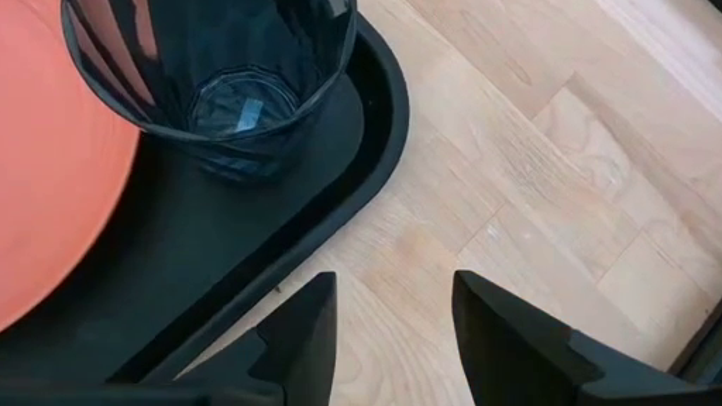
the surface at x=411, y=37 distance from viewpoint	27.6cm
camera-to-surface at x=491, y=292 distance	9.2cm
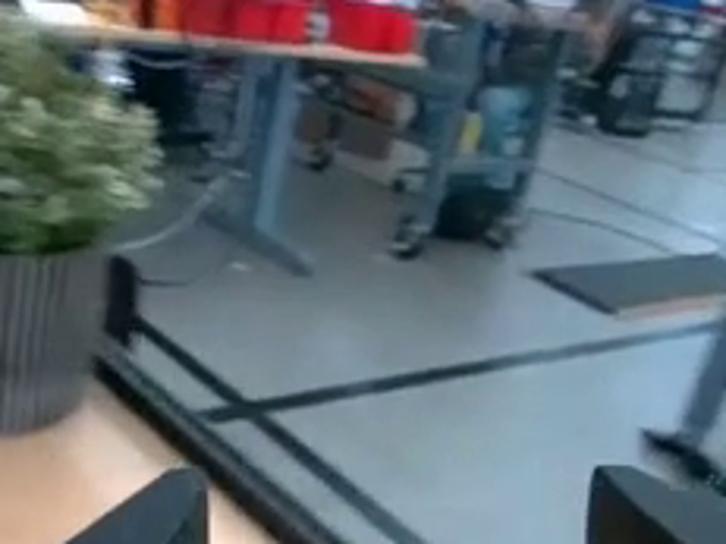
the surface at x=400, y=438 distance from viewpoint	247.1cm
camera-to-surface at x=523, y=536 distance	218.9cm
